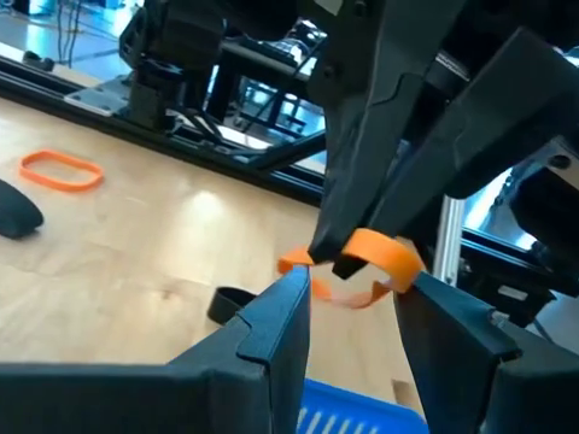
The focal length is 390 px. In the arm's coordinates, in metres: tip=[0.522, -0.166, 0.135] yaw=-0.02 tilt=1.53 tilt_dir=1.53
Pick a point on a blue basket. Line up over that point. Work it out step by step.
Blue basket: pixel (340, 411)
Going straight down, the gripper lands at: (351, 288)
Gap right in the image: about 0.035 m (as if seen from straight overhead; perspective puts the point's pixel left of the landing spot)
Gap up in the image: about 0.038 m (as if seen from straight overhead; perspective puts the point's pixel below the landing spot)
Image right, in the arm's axes = (cos(yaw), sin(yaw)) = (cos(-0.02), sin(-0.02)) = (1.000, -0.020)
Image up, in the arm's axes = (-sin(yaw), cos(yaw)) = (0.020, 1.000)
Move = gap right * image right + gap up * image up = 0.035 * (1.000, -0.020) + 0.038 * (0.020, 1.000) = (0.036, 0.037) m
New position = tip + move = (0.522, -0.166) + (0.036, 0.037) = (0.558, -0.129) m
Length of the move = sqrt(0.036^2 + 0.037^2) = 0.052 m
Lined up before the move (within 0.02 m)? 0.052 >= 0.02, so no
